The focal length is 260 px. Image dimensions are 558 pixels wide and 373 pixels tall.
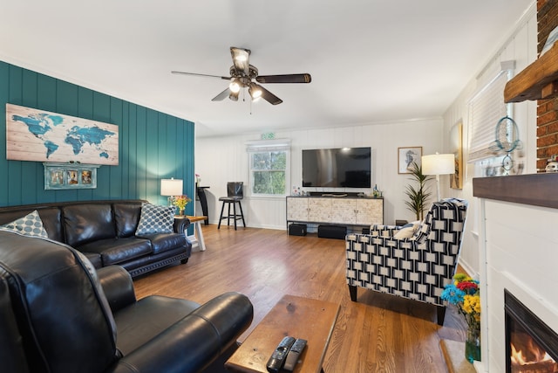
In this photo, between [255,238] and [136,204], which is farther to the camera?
[255,238]

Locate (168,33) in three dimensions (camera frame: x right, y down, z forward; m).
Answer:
(-0.96, -1.32, 2.22)

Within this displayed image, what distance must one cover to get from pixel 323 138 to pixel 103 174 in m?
4.25

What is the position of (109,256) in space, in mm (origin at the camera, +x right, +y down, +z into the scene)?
(-1784, 734, 2691)

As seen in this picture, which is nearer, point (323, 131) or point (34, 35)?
point (34, 35)

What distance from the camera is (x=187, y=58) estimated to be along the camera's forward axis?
2639 mm

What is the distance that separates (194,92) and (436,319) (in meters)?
3.80

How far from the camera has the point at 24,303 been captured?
0.60m

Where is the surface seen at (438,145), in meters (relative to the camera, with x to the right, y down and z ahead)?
(3.10, -0.79, 4.96)

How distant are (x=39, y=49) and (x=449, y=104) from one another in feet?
17.6

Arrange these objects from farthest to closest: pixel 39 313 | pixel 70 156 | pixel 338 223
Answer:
pixel 338 223, pixel 70 156, pixel 39 313

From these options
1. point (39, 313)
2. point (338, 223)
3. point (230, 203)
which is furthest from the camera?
point (230, 203)

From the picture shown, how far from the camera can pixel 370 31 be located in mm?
2199

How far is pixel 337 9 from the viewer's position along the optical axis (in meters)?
1.91

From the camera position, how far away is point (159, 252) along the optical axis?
324cm

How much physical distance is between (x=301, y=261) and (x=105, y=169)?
309cm

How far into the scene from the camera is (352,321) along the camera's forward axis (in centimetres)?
215

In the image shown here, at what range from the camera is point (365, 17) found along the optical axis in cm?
200

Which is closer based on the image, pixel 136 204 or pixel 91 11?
pixel 91 11

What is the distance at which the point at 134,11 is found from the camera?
194 centimetres

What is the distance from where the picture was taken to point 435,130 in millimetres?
4977

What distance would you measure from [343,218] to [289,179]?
5.40ft

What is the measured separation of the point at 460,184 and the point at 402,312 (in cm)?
215
